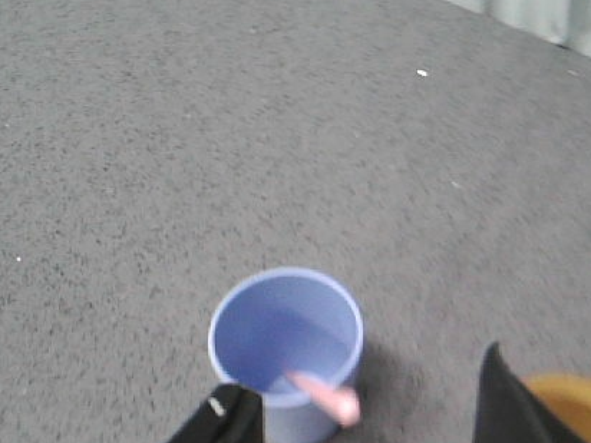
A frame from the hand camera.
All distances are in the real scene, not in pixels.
Please determine how far apart the point at column 55, row 148 and the point at column 224, row 85 are. Reply in plain English.
The straight-line distance between the point at column 55, row 148 and the point at column 224, row 85 is 14.9 cm.
Looking at this photo, what's the depth of the point at column 55, row 148? Reply in plain English.
The image puts the point at column 55, row 148 at a depth of 59.3 cm.
Say which is nearer to the lens: the point at column 23, row 334 or the point at column 386, row 32. Reply in plain English.
Between the point at column 23, row 334 and the point at column 386, row 32, the one that comes first in depth is the point at column 23, row 334.
Could you work out the distance between the point at column 386, row 32 and the point at column 462, row 432? Reply in plain English.
The distance separating the point at column 386, row 32 and the point at column 462, row 432 is roughly 38.6 cm.
How much distance separates the camera from the point at column 466, row 16? Reply in plain English.
Along the camera's viewing axis, the point at column 466, row 16 is 67.0 cm out.
Tell me the distance from the camera to the point at column 17, row 15. Reply in plain English.
As far as I can tell, the point at column 17, row 15 is 69.9 cm from the camera.
In terms of depth, which comes first from the camera: the point at column 224, row 85 or the point at column 462, row 432? Reply in plain English.
Between the point at column 224, row 85 and the point at column 462, row 432, the one closer to the camera is the point at column 462, row 432.
